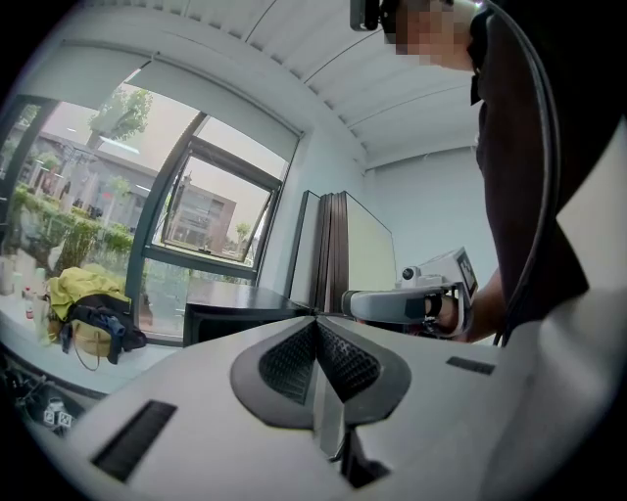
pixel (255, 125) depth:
931 mm
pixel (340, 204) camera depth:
894 mm
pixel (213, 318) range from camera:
265 mm
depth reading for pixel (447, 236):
1017 mm
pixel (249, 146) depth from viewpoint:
970 mm
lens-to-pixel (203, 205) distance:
883 mm
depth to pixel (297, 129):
1170 mm
